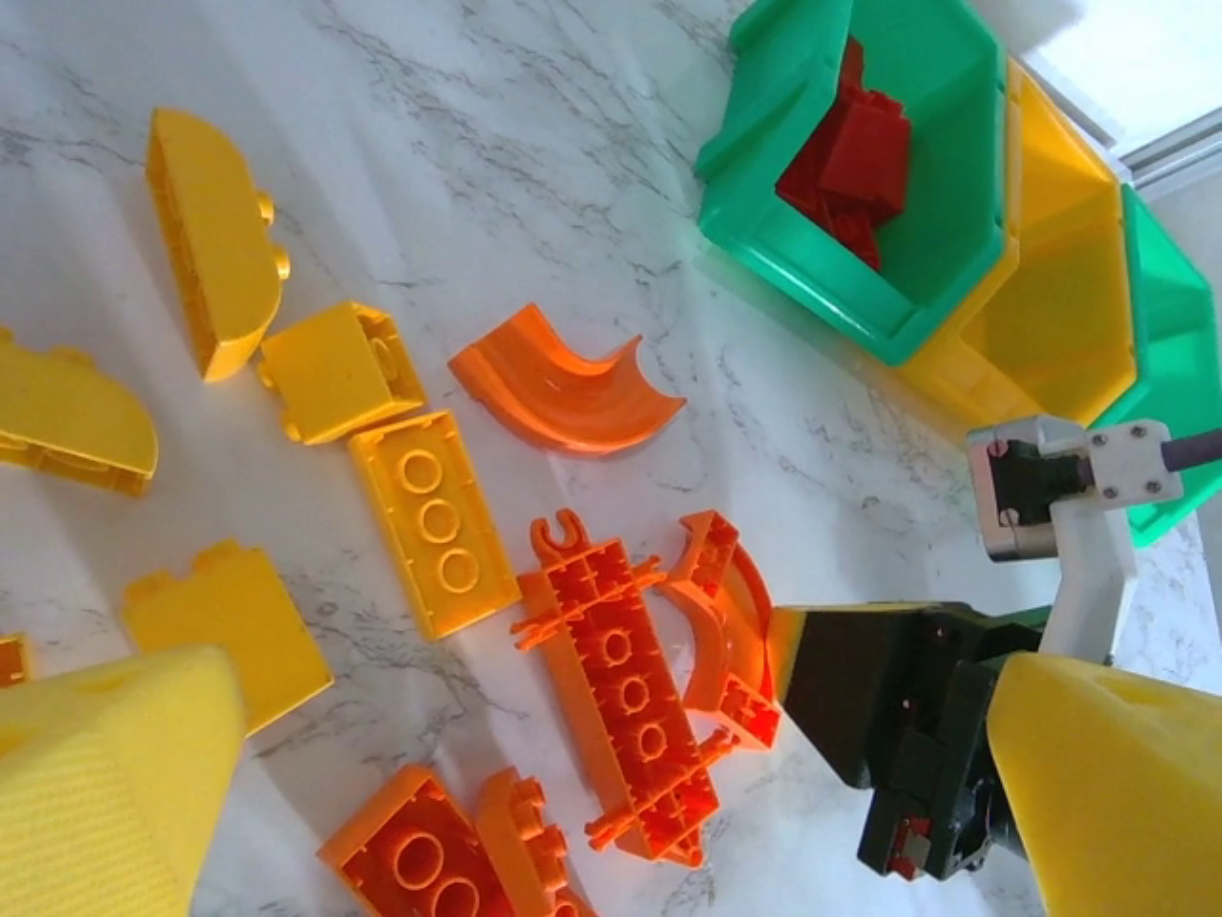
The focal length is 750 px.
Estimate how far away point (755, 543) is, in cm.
31.3
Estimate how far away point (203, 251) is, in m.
0.185
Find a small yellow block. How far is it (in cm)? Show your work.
Pixel: (235, 606)
Opposite edges: (188, 576), (270, 721)
Size in pixels = √((270 − 188)² + (721 − 576)²) = 167 px
Actual size ≈ 3.8 cm
Distance from the camera = focal length × actual size ÷ size in pixels = 750 × 3.8 ÷ 167 = 17.1 cm
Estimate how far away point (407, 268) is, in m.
0.251
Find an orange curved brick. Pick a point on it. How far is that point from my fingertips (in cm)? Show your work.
Where the fingertips would meet: at (615, 688), depth ≈ 9.5 cm
Orange curved brick: at (566, 402), depth ≈ 25.9 cm
Ahead = object depth − fingertip depth = 25.9 − 9.5 = 16.4 cm
Right of the fingertips ≈ -1.6 cm
Down from the fingertips ≈ -4.8 cm
Total distance = √(ahead² + right² + down²) = √(16.4² + (-1.6)² + (-4.8)²) = 17.2 cm
